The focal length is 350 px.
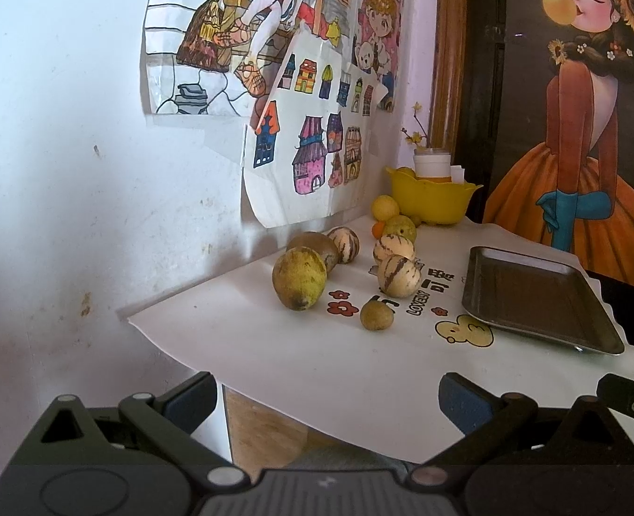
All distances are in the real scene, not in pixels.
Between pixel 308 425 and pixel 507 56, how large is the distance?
1.105 meters

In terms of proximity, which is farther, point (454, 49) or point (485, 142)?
point (485, 142)

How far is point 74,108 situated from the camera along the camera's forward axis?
0.188m

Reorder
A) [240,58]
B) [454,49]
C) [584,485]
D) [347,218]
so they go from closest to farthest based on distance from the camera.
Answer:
[584,485] → [240,58] → [347,218] → [454,49]

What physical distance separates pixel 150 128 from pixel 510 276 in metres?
0.501

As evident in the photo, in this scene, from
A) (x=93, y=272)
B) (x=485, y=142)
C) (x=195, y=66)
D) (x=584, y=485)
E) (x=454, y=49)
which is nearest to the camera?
(x=584, y=485)

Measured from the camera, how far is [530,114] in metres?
0.827

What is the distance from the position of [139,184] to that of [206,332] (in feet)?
0.450

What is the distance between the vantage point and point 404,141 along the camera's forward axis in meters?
0.801

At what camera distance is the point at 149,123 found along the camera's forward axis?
253mm

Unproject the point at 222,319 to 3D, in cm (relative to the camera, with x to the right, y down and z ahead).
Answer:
(-8.2, 5.2, 29.0)

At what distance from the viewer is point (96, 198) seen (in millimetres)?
228

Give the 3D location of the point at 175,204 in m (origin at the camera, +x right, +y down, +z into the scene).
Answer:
(-0.132, -0.052, 0.304)

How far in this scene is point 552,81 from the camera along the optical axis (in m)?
0.757

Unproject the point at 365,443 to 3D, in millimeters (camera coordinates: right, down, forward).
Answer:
(28, 109, 182)

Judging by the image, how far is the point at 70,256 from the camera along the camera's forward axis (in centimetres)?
21.6

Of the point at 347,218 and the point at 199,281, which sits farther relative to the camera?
the point at 347,218

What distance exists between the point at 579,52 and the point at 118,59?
3.755 feet

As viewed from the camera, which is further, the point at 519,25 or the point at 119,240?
the point at 519,25

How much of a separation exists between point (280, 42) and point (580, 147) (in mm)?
914

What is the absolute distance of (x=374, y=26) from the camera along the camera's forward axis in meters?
0.565

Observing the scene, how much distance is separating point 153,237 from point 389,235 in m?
0.276

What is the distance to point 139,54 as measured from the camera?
218 millimetres
